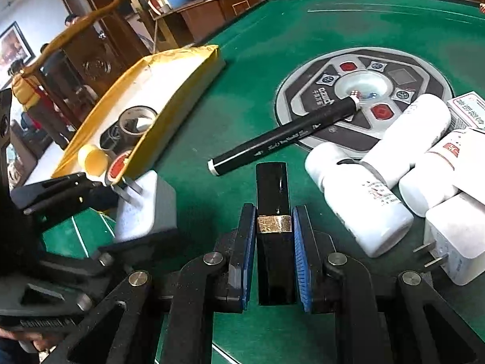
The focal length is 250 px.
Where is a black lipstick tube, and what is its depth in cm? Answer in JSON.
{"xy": [274, 224], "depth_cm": 10.9}
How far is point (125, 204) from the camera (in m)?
0.135
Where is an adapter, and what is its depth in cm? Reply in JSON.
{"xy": [146, 208], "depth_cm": 12.3}
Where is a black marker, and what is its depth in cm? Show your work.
Location: (284, 135)
Edges: (209, 169), (359, 101)
Size in pixels = sqrt((359 - 209)^2 + (169 - 101)^2) = 165 px
True size ≈ 15.1 cm
Depth = focal length * true size / size in pixels = 250 * 15.1 / 165 = 22.9 cm
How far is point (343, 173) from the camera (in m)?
0.151
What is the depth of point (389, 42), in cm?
30.0
